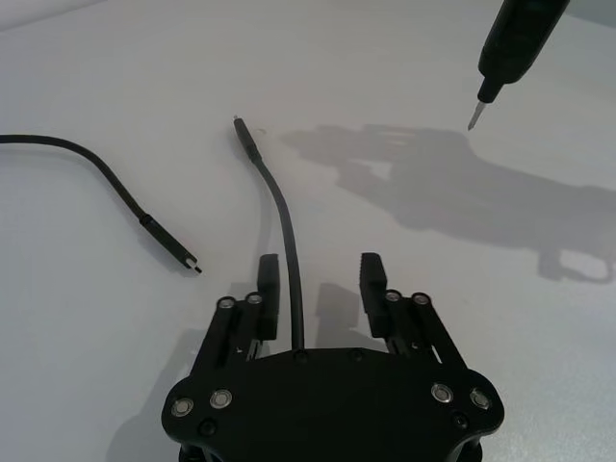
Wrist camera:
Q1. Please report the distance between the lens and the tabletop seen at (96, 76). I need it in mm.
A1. roughly 257 millimeters

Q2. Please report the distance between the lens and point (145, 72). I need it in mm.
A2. roughly 273 millimeters

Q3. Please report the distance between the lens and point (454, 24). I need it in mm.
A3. roughly 444 millimeters

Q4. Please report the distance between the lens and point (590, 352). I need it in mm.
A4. roughly 166 millimeters

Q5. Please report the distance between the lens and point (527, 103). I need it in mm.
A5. roughly 323 millimeters

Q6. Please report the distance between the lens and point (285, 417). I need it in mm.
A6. roughly 93 millimeters

